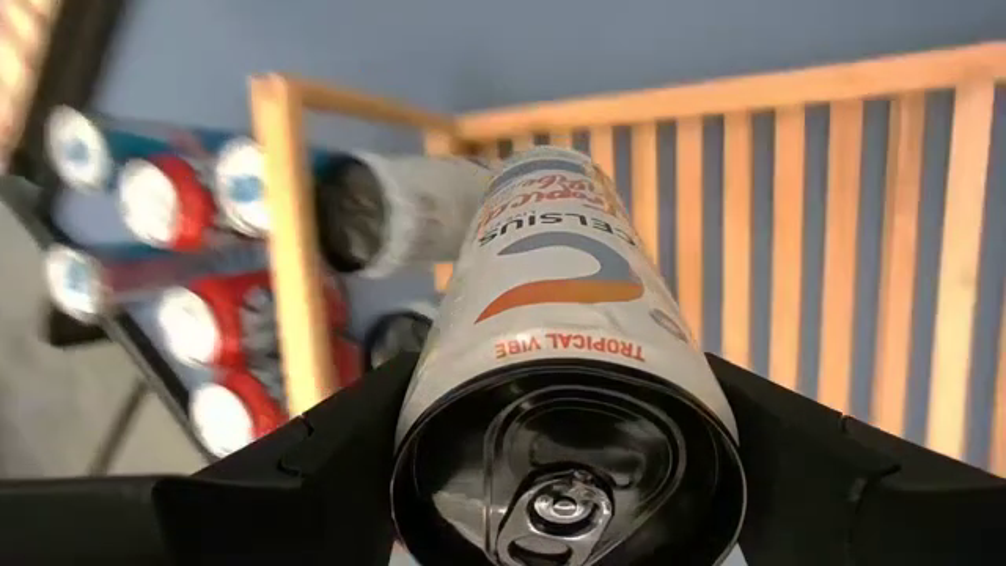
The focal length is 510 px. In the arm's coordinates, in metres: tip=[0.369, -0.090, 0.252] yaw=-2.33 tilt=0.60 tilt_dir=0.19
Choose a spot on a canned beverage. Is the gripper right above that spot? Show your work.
Canned beverage: at (568, 461)
Where the gripper would land: (554, 376)
Offset right in the image ≈ 0.016 m
Offset up in the image ≈ -0.007 m
Image right, in the arm's axes = (cos(yaw), sin(yaw)) = (cos(-2.33), sin(-2.33)) = (-0.688, -0.725)
Image up, in the arm's axes = (-sin(yaw), cos(yaw)) = (0.725, -0.688)
Move = offset right * image right + offset up * image up = 0.016 * (-0.688, -0.725) + (-0.007) * (0.725, -0.688) = (-0.016, -0.007) m
Target = tip + move = (0.369, -0.090) + (-0.016, -0.007) = (0.353, -0.097) m
Length of the move = sqrt((-0.016)^2 + (-0.007)^2) = 0.017 m
Lined up (within 0.02 m)? 0.017 < 0.02, so yes
